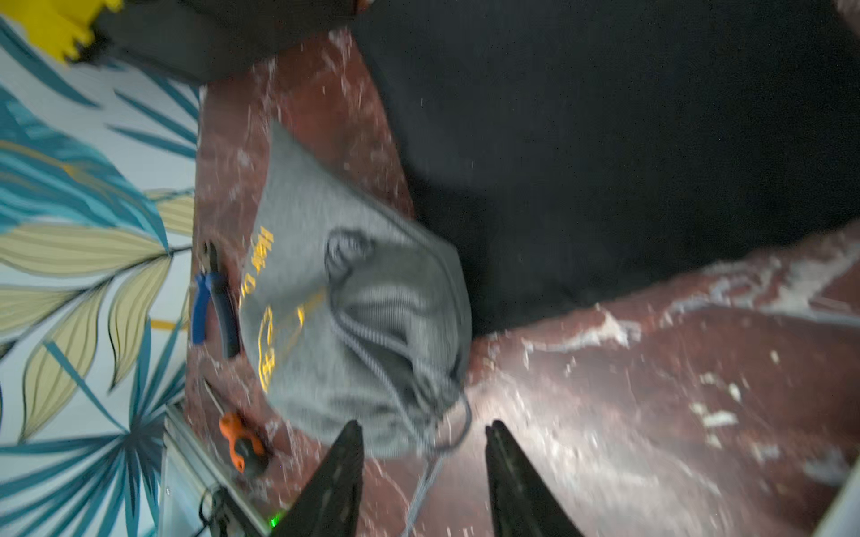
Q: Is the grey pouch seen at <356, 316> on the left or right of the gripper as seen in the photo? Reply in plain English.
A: From the hand's current position, the grey pouch seen at <356, 316> is to the left.
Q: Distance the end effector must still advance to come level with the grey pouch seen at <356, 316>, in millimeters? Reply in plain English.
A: To be level with the grey pouch seen at <356, 316>, the gripper must still advance 63 mm.
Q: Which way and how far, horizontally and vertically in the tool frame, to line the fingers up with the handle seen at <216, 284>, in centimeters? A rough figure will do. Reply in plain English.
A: Aligning the claw with the handle seen at <216, 284> in the end effector's frame takes 28 cm to the left and 11 cm down.
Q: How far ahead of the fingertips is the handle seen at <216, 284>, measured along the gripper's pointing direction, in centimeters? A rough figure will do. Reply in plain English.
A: The handle seen at <216, 284> lies ahead of the gripper tips, along the gripper axis, by 28 cm.
